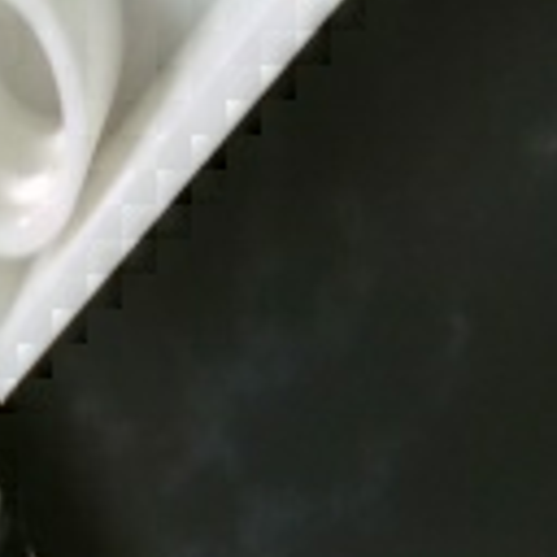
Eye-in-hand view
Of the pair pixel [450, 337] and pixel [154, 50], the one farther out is pixel [450, 337].
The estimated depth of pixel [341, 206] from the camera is 14.5 cm.
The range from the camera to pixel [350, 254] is 14.9 cm.
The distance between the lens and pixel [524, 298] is 15.1 cm.
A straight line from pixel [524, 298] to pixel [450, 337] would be 1.6 cm long.
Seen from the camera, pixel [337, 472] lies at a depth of 16.9 cm.
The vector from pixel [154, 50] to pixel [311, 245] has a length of 4.1 cm.
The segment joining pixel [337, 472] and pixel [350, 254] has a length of 3.6 cm.
